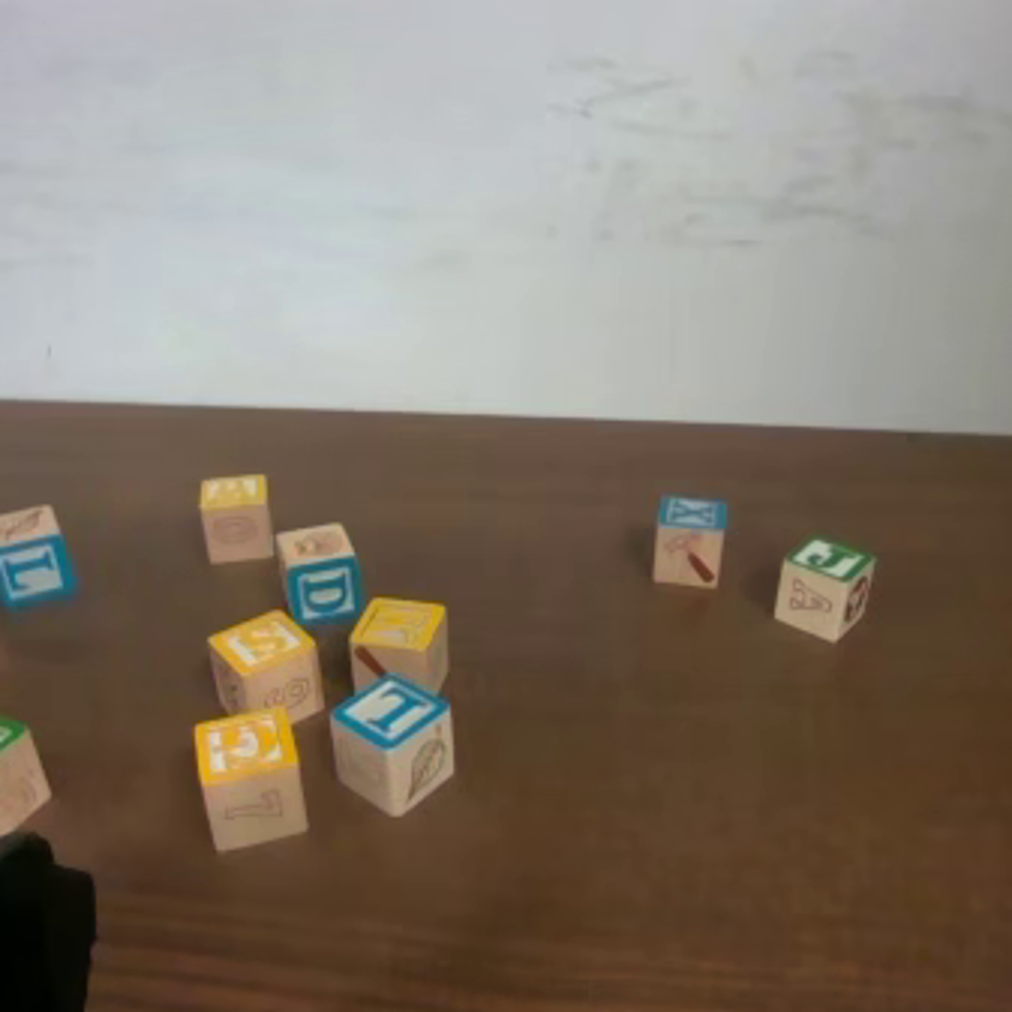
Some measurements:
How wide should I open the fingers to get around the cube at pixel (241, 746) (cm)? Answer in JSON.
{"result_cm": 3.0}

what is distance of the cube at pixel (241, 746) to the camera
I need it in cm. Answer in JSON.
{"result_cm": 31.3}

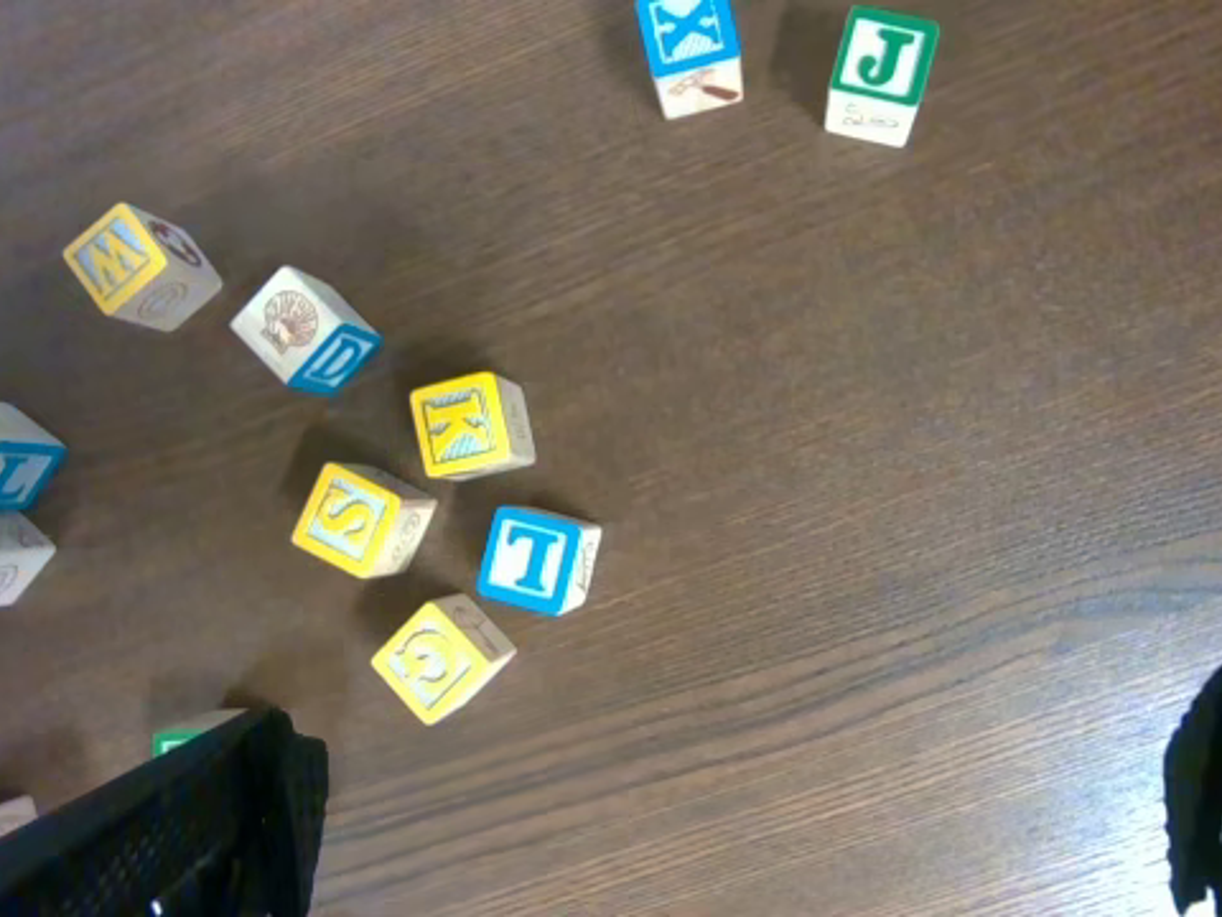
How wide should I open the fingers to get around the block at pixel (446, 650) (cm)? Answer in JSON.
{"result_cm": 3.7}

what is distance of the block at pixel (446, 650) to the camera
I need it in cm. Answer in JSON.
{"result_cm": 27.2}

